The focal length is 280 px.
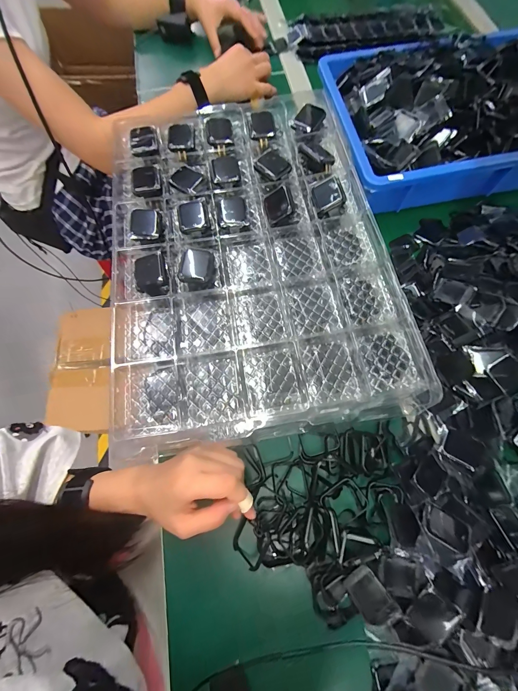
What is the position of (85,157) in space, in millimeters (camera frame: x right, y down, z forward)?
(-291, -314, 461)

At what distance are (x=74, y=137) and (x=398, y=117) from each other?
48.9cm

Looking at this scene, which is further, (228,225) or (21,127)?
(21,127)

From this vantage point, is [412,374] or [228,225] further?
[228,225]

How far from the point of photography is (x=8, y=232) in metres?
0.73

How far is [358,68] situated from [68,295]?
1718 millimetres

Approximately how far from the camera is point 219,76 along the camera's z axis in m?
0.46

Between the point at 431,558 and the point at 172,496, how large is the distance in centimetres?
24.4

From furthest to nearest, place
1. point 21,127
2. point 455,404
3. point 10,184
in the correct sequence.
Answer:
point 10,184, point 21,127, point 455,404

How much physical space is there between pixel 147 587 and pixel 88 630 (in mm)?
158

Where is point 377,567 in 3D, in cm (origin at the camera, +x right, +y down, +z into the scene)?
(11.5, 21.5, 26.7)

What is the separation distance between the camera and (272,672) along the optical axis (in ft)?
0.87

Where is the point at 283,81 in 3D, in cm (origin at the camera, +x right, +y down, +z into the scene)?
(4.9, -52.7, 54.9)

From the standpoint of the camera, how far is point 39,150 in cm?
57.1

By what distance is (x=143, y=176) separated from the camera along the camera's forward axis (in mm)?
349

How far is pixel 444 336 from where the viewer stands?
1.083 feet

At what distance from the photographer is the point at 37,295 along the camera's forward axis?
1.54m

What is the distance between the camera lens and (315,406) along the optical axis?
0.871 ft

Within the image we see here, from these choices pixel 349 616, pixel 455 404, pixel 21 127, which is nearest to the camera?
pixel 349 616

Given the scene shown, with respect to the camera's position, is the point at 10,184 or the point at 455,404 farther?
the point at 10,184

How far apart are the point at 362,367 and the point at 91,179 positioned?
76.6cm

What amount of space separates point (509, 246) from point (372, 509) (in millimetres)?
382

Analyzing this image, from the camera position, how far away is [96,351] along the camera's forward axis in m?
0.70
